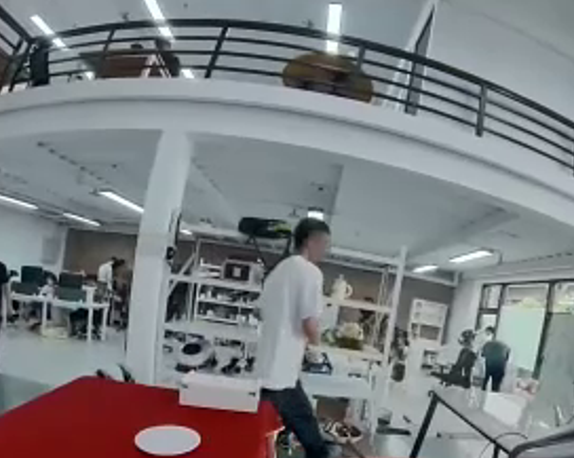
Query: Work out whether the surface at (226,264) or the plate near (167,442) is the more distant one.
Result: the surface at (226,264)
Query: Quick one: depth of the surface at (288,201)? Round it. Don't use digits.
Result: five hundred twenty-eight centimetres
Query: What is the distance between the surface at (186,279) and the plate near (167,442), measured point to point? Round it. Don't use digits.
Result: two hundred twenty-one centimetres
